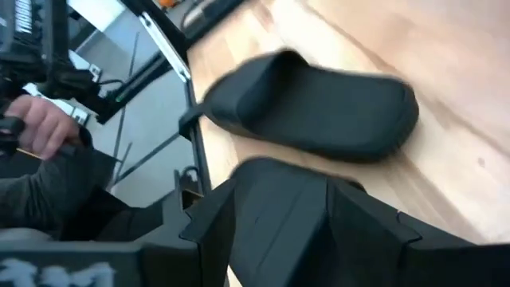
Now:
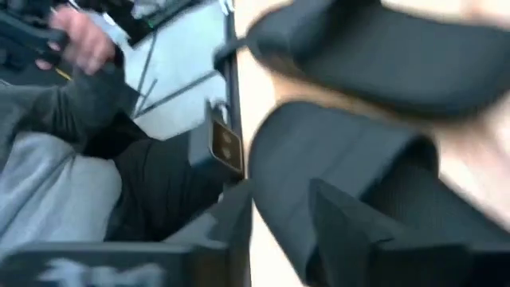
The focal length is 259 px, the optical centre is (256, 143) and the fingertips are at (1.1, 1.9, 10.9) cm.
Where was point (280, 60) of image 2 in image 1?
[232, 124]
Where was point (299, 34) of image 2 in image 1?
[244, 99]
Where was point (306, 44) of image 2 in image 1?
[251, 108]
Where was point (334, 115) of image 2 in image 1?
[287, 167]
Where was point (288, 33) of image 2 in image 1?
[234, 102]
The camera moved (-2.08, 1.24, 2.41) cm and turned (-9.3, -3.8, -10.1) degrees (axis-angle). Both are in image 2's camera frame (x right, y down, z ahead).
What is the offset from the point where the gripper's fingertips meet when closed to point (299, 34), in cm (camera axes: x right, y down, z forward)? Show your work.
Match in image 1: (244, 99)
Lens distortion: small
Without the rotation = (244, 99) rotated by (9.3, 3.8, 10.1) degrees = (273, 54)
Parallax in x = 273 − 299 = -26 px
Pixels from centre = 273 − 256 = 17 px
Depth = (focal length × move right − pixels from centre × move ahead) / parallax = (259 × (-2.08) − 17 × 2.41) / (-26) = (-538.72 − 40.97) / (-26) = -579.69 / (-26) = 22.3 cm
Right of the camera = (x − centre x) × depth / focal length = (299 − 256) × 22.3 / 259 = 3.7 cm
Down from the camera = (y − centre y) × depth / focal length = (34 − 143) × 22.3 / 259 = -9.4 cm
Offset = (right, down, depth) − fingertips = (3.7, -9.4, 22.3) − (1.1, 1.9, 10.9) = (2.6, -11.3, 11.4) cm
Would the fingertips close on that exact spot? no
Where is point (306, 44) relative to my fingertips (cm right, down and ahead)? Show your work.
Match in image 1: (251, 108)
Lens distortion: small
Without the rotation = (251, 108) rotated by (9.3, 3.8, 10.1) degrees = (279, 65)
Parallax in x = 279 − 306 = -27 px
Pixels from centre = 279 − 256 = 23 px
Depth = (focal length × move right − pixels from centre × move ahead) / parallax = (259 × (-2.08) − 23 × 2.41) / (-27) = (-538.72 − 55.43) / (-27) = -594.15 / (-27) = 22.0 cm
Right of the camera = (x − centre x) × depth / focal length = (306 − 256) × 22.0 / 259 = 4.2 cm
Down from the camera = (y − centre y) × depth / focal length = (44 − 143) × 22.0 / 259 = -8.4 cm
Offset = (right, down, depth) − fingertips = (4.2, -8.4, 22.0) − (1.1, 1.9, 10.9) = (3.1, -10.3, 11.1) cm
Would the fingertips close on that exact spot? no
